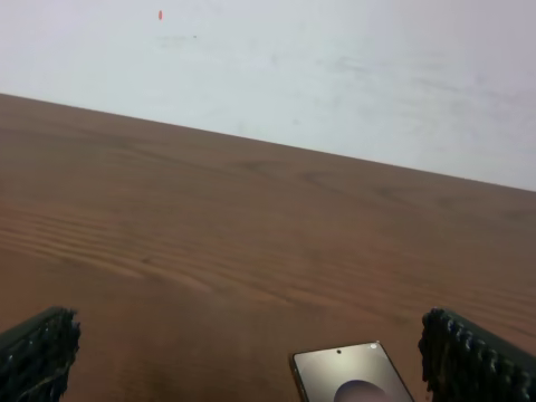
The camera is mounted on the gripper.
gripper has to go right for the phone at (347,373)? Yes
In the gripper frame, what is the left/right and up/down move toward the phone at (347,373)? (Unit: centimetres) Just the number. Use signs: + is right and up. (6.9, -15.5)
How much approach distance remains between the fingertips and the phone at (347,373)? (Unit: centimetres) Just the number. 10.9
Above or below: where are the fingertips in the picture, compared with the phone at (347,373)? Above
